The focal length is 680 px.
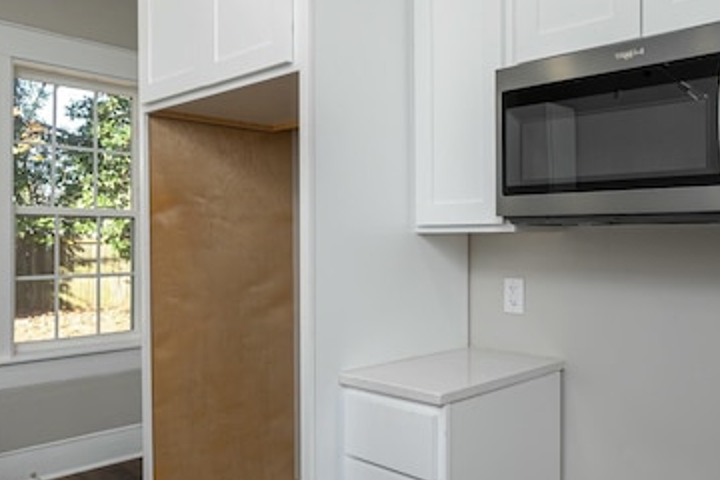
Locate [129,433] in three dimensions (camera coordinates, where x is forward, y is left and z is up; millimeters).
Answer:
(4065, 1371, -1140)

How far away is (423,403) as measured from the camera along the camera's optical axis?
1.84 metres

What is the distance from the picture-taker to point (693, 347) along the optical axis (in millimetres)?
2016

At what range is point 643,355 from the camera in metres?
2.12

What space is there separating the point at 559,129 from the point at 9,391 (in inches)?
124

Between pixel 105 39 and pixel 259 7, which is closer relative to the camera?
pixel 259 7

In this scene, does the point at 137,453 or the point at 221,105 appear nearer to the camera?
the point at 221,105

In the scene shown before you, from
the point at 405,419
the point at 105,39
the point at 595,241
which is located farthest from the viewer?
the point at 105,39

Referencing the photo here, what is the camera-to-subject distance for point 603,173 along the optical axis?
178cm

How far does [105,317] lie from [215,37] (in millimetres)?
2415

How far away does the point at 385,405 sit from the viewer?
194cm

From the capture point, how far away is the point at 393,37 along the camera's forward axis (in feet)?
7.24

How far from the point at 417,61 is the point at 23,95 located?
8.42 feet

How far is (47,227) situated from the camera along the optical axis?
12.6 feet

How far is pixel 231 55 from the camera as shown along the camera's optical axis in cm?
219

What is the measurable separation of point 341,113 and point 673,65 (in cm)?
91

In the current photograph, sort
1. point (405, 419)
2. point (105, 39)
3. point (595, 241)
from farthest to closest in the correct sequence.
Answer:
point (105, 39)
point (595, 241)
point (405, 419)

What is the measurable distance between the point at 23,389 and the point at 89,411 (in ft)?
1.33

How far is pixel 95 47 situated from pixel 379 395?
2991mm

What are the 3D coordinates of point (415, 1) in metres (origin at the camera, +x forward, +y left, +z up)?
(2.25, -0.18, 0.80)

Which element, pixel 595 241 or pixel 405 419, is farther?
pixel 595 241

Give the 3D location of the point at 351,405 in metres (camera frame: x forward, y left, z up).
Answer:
(2.03, 0.03, -0.49)

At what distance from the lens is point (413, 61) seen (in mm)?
2262
